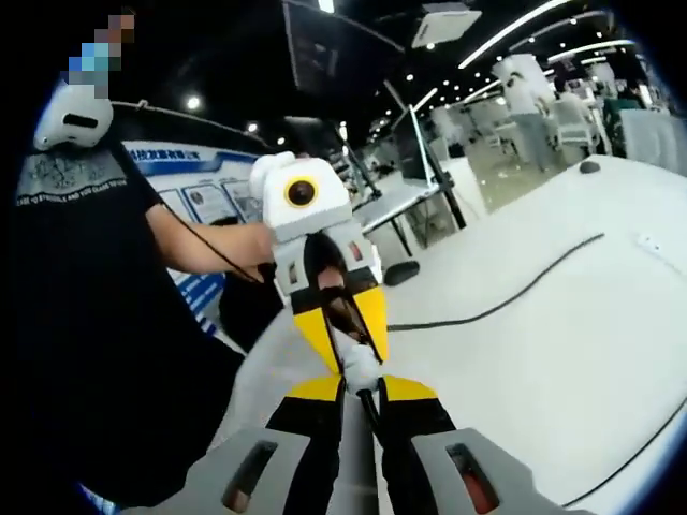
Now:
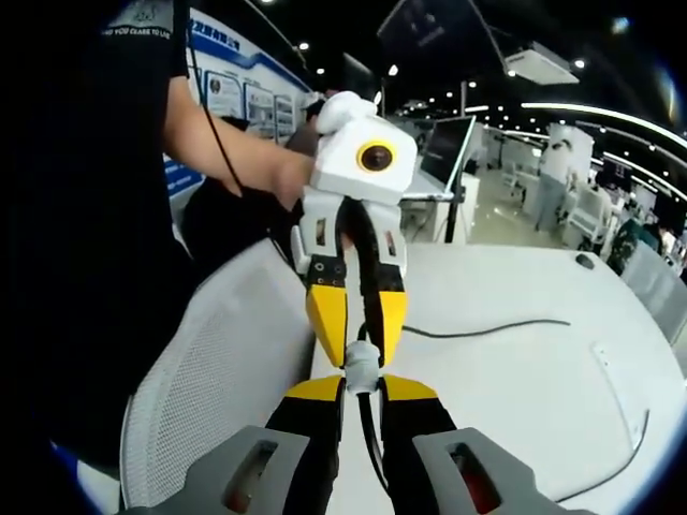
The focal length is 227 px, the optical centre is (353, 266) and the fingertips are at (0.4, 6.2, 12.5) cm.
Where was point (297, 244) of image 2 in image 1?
[279, 291]
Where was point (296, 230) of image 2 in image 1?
[275, 281]
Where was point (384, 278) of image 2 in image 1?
[354, 283]
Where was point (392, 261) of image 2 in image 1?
[359, 265]
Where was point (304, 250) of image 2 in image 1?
[284, 293]
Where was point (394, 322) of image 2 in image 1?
[375, 318]
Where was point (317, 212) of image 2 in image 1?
[287, 260]
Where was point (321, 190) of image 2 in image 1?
[286, 241]
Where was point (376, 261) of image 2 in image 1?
[345, 272]
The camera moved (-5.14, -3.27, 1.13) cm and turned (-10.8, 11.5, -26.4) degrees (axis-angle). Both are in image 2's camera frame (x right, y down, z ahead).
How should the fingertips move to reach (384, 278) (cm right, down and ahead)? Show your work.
In image 1: (354, 283)
Lens distortion: small
Corrected for the turn = (354, 283) rotated by (10.8, -11.5, 26.4) degrees = (311, 229)
Parallax in x = 311 - 384 = -73 px
Pixels from centre = 311 - 353 = -42 px
Depth = (focal length * move right - pixels from centre * move ahead) / parallax = (227 * (-5.14) - (-42) * 1.13) / (-73) = (-1166.78 - (-47.46)) / (-73) = -1119.32 / (-73) = 15.3 cm
Right of the camera = (x - centre x) * depth / focal length = (384 - 353) * 15.3 / 227 = 2.1 cm
Down from the camera = (y - centre y) * depth / focal length = (278 - 266) * 15.3 / 227 = 0.8 cm
From the fingertips = (right, down, depth) - fingertips = (2.1, 0.8, 15.3) - (0.4, 6.2, 12.5) = (1.7, -5.4, 2.8) cm
Between the fingers? no
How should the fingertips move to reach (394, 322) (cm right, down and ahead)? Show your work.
In image 1: (375, 318)
Lens distortion: small
Corrected for the turn = (375, 318) rotated by (10.8, -11.5, 26.4) degrees = (315, 270)
Parallax in x = 315 - 394 = -79 px
Pixels from centre = 315 - 353 = -38 px
Depth = (focal length * move right - pixels from centre * move ahead) / parallax = (227 * (-5.14) - (-38) * 1.13) / (-79) = (-1166.78 - (-42.94)) / (-79) = -1123.84 / (-79) = 14.2 cm
Right of the camera = (x - centre x) * depth / focal length = (394 - 353) * 14.2 / 227 = 2.6 cm
Down from the camera = (y - centre y) * depth / focal length = (322 - 266) * 14.2 / 227 = 3.5 cm
From the fingertips = (right, down, depth) - fingertips = (2.6, 3.5, 14.2) - (0.4, 6.2, 12.5) = (2.2, -2.7, 1.7) cm
Between the fingers? no
